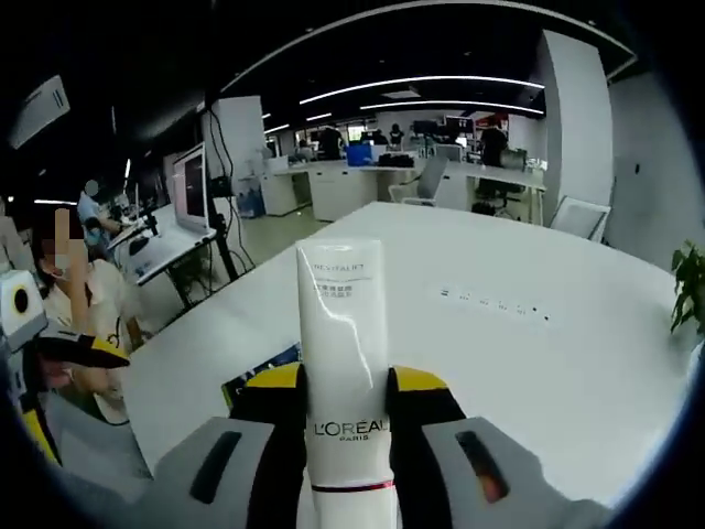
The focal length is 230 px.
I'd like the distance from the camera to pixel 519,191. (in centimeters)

225.7 centimeters

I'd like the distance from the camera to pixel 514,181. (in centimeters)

170.1 centimeters

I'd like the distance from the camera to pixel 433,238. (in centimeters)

67.6 centimeters

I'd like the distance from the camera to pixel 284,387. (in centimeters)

8.2 centimeters

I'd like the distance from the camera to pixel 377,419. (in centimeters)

9.3 centimeters

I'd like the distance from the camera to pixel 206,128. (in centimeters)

306.3 centimeters

